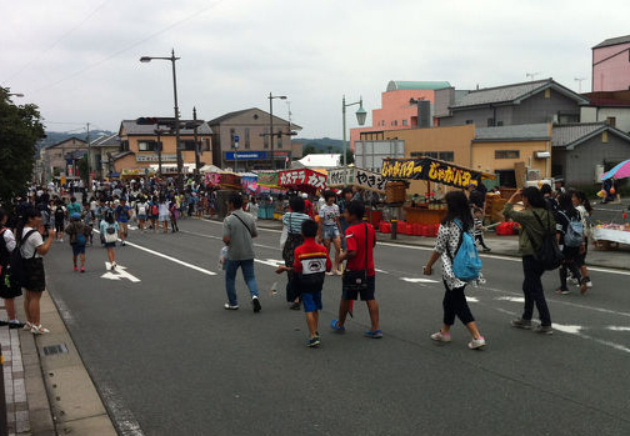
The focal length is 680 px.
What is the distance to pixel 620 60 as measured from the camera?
6155 centimetres

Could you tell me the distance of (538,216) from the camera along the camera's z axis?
845 centimetres

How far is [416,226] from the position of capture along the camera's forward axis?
24.4 m

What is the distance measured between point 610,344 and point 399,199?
58.8 ft

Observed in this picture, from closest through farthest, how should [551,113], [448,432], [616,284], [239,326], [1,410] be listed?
1. [1,410]
2. [448,432]
3. [239,326]
4. [616,284]
5. [551,113]

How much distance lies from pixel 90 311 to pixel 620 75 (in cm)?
6137

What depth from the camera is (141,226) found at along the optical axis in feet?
111

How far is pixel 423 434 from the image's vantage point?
5.30 m

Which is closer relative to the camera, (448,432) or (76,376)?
(448,432)

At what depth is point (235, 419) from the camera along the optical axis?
230 inches

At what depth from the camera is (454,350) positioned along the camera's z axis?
7.79 metres

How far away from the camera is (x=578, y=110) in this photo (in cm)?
4710

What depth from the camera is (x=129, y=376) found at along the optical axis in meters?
7.31

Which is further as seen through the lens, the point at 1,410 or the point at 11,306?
the point at 11,306

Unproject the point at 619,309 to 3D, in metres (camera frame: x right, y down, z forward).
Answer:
(4.54, 1.36, 9.91)

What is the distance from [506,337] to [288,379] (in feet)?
9.86

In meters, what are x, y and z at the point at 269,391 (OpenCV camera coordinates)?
(-0.44, 1.69, 6.55)

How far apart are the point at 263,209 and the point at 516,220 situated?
28.7 metres

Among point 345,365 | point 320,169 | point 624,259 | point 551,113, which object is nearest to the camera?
point 345,365

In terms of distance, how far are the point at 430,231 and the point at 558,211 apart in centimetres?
1260

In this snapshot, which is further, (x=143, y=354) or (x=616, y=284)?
(x=616, y=284)

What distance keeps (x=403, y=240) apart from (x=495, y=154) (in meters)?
20.6

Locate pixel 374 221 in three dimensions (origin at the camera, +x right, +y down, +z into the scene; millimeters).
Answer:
(1976, 127, 22438)
